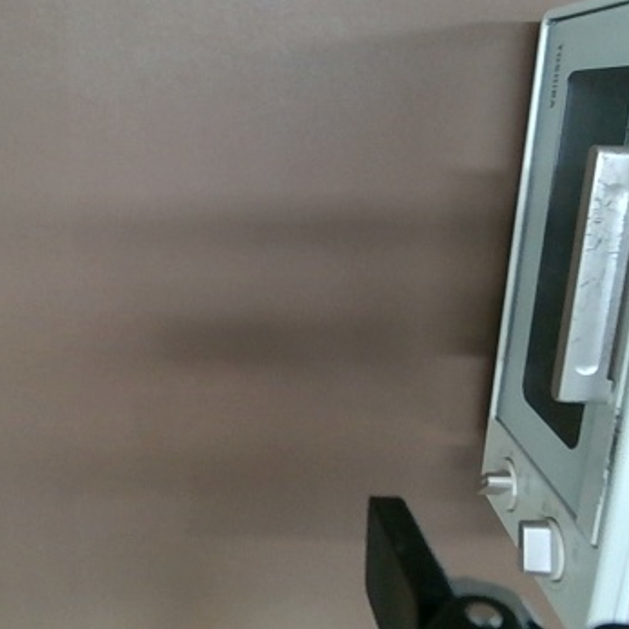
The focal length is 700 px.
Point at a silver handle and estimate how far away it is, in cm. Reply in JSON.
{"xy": [619, 169], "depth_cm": 33.9}
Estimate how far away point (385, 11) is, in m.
0.507
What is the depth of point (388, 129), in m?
0.525
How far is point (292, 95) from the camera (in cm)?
52.2
